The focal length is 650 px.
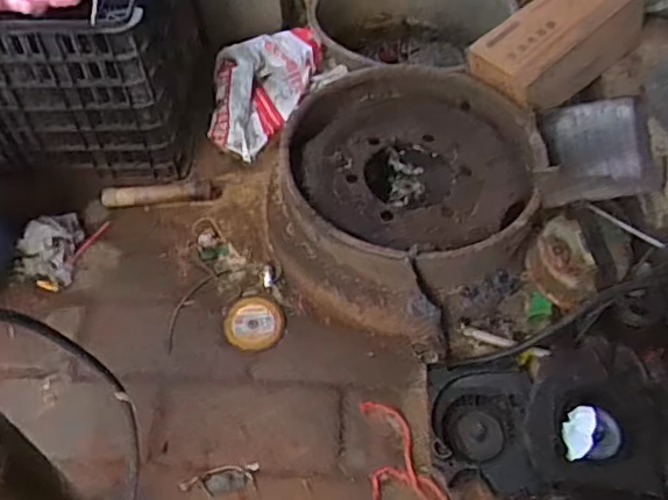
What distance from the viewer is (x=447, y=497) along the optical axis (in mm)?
817

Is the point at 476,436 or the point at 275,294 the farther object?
the point at 275,294

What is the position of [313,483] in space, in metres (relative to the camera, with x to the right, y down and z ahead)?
(-0.026, 0.299, 0.836)

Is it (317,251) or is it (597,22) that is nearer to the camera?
(317,251)

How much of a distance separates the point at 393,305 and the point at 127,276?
43.9cm

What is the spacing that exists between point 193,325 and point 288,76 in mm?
570

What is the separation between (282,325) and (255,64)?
599 mm

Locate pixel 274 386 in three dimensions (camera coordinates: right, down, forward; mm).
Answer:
(-85, 194, 927)

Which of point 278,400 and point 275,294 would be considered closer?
point 278,400

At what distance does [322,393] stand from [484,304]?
26.9 cm

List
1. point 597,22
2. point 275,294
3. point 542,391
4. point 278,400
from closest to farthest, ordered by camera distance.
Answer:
point 542,391
point 278,400
point 275,294
point 597,22

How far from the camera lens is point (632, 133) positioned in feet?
3.58

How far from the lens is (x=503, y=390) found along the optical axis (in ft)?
2.80

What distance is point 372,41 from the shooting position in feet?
4.68

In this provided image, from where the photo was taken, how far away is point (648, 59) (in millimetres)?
1207

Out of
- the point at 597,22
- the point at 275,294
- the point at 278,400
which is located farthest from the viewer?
the point at 597,22

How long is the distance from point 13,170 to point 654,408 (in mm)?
1061

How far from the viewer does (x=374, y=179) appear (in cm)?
112.0

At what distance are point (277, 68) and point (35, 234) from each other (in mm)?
567

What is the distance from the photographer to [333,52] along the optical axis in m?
1.33

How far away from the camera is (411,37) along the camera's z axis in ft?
4.78

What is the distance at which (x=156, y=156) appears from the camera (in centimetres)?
113.8

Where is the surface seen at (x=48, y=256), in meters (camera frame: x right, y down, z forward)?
(-0.459, 0.010, 1.050)
